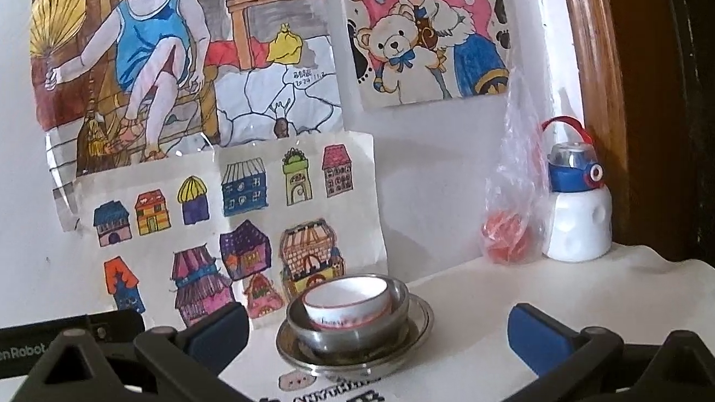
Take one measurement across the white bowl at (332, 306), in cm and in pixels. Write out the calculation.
Actual size ~ 8.2 cm
Opposite edges: (306, 311), (389, 293)
Apparent size = sqrt((389 - 306)**2 + (311 - 293)**2) = 85 px
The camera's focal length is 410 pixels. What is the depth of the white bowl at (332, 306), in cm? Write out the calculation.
Depth = focal length * actual size / apparent size = 410 * 8.2 / 85 = 39.6 cm
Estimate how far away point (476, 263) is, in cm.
58.7
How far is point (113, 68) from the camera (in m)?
0.37
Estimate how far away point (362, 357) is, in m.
0.36
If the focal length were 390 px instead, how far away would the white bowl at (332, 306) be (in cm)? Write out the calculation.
Depth = focal length * actual size / apparent size = 390 * 8.2 / 85 = 37.6 cm
